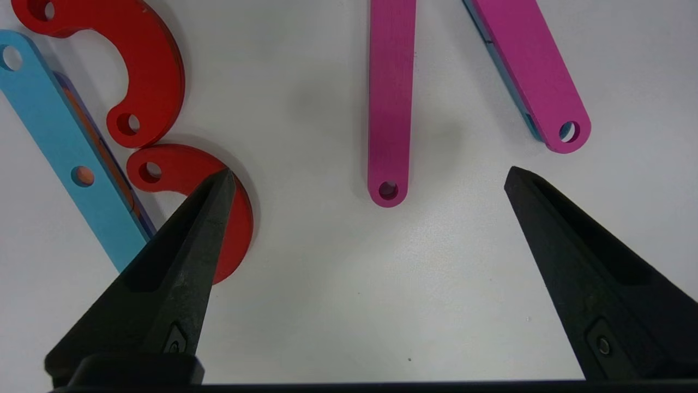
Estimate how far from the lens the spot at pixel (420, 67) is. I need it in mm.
155 millimeters

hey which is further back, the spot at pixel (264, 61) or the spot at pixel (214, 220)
The spot at pixel (264, 61)

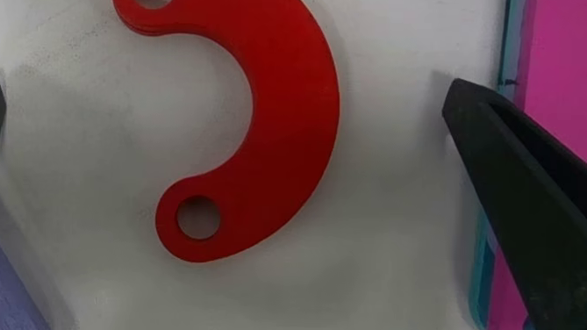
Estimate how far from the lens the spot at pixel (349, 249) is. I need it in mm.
137 millimeters

